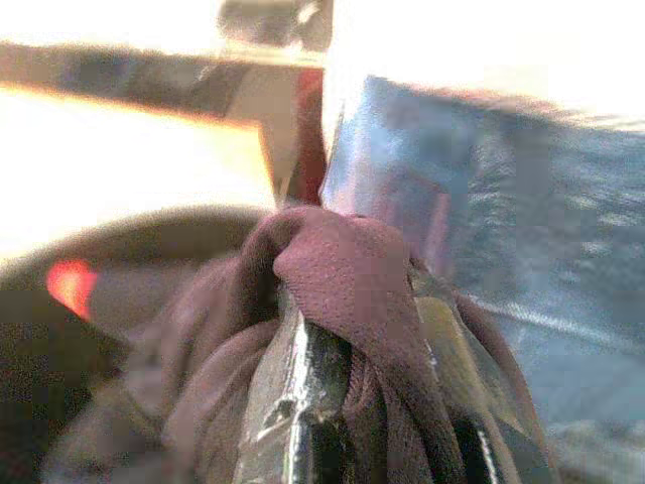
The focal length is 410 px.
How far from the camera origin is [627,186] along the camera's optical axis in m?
0.258

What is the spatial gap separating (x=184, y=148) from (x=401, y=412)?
555 millimetres

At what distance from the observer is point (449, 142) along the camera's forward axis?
0.286m

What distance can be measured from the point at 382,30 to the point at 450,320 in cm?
22.6

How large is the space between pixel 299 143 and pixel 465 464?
0.451 m

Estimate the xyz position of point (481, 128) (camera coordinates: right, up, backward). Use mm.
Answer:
(102, 75, -265)

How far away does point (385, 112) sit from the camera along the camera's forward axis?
0.307m

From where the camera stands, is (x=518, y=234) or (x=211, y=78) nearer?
(x=518, y=234)

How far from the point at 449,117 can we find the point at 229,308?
220 mm

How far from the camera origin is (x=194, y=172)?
1.811 ft

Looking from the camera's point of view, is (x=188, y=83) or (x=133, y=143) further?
(x=133, y=143)

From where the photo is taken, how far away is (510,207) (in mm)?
305

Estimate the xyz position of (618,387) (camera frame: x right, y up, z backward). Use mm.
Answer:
(292, -143, -404)

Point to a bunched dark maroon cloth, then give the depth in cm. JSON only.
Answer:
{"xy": [343, 272], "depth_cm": 6.5}

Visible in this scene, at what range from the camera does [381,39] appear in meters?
0.250

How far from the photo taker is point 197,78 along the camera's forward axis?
44.7 cm

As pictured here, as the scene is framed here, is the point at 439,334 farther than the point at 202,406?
No

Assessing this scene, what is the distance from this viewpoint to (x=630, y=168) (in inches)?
9.77
